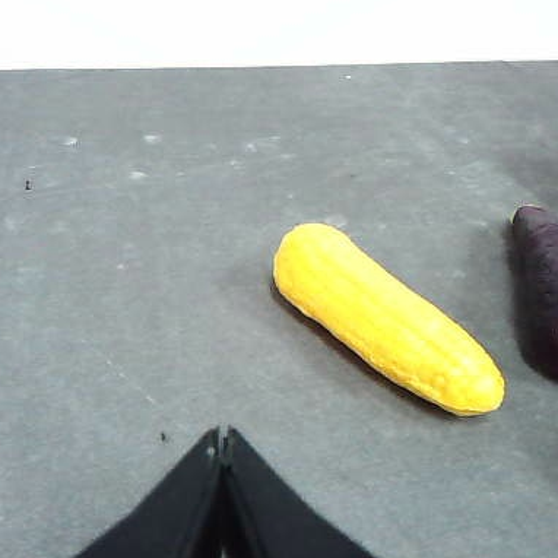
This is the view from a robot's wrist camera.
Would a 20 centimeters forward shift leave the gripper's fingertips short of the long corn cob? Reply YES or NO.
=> NO
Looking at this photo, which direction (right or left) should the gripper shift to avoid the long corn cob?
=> left
